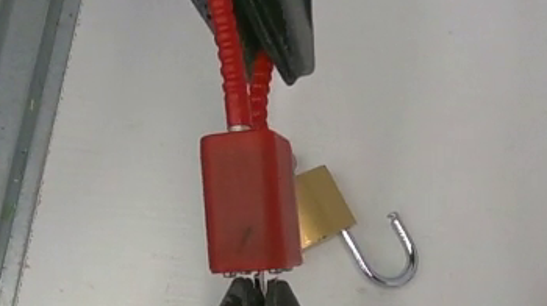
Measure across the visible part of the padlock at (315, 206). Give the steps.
Real span ≈ 4.0 cm
Edges: (300, 174), (330, 237)
Apparent span = √((330 - 300)² + (237 - 174)²) = 70 px
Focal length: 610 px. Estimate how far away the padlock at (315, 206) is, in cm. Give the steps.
Depth = focal length · real span / apparent span = 610 · 4.0 / 70 = 34.9 cm
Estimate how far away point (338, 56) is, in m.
0.39
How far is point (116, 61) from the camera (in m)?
0.37
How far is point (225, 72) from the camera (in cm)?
14.0
